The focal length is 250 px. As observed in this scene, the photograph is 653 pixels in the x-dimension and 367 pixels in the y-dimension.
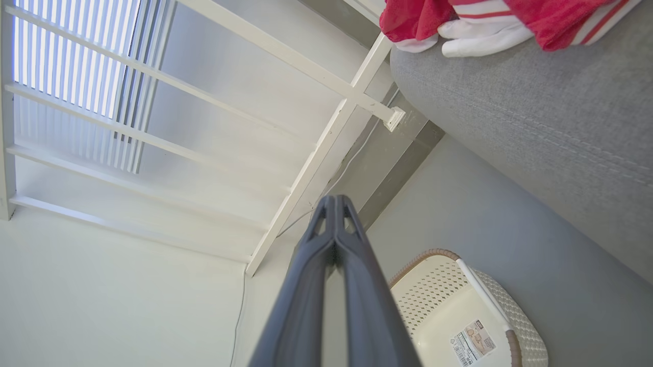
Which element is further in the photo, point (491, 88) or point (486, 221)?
point (486, 221)

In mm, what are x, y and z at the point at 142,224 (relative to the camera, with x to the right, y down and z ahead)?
(-687, 158, 924)

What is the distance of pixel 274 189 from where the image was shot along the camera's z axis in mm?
996

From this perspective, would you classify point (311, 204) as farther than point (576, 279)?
Yes

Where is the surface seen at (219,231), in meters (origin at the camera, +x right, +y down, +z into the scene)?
(-0.448, 0.207, 1.057)

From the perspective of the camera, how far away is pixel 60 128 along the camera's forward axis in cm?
78.3

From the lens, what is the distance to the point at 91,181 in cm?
85.9

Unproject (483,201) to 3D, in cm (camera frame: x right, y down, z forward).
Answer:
(31.9, 3.9, 49.9)

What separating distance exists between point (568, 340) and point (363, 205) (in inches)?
21.95

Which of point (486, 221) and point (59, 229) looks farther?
point (59, 229)

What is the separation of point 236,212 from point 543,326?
1019 mm

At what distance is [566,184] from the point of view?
0.18m

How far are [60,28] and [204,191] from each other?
641mm

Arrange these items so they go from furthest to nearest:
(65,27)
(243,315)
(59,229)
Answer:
(243,315)
(59,229)
(65,27)

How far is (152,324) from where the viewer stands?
35.82 inches

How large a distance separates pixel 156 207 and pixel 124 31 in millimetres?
602

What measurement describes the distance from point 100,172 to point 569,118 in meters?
1.20

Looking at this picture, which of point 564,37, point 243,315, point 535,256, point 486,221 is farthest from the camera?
point 243,315

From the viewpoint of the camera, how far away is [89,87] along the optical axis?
70.3cm

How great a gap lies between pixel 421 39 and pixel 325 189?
26.77 inches

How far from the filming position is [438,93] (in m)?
0.29

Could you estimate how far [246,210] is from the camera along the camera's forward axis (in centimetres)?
108.7

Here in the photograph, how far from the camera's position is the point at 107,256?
864 mm
